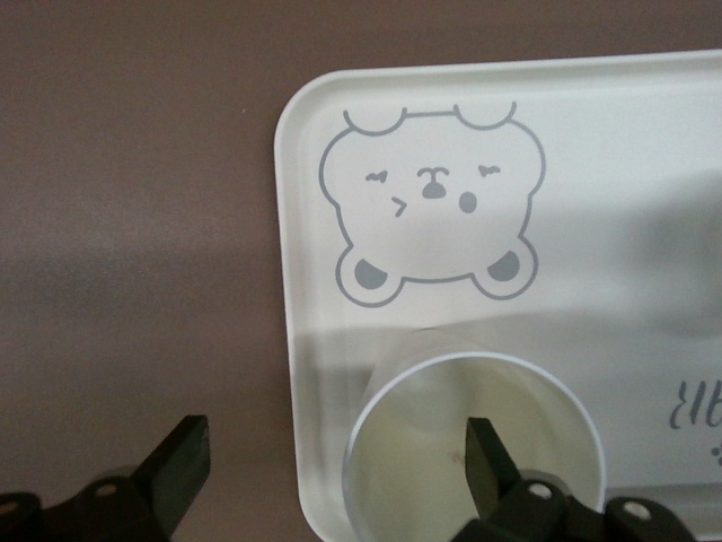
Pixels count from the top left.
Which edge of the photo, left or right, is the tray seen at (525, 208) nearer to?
Right.
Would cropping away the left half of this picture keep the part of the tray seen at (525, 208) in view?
Yes.
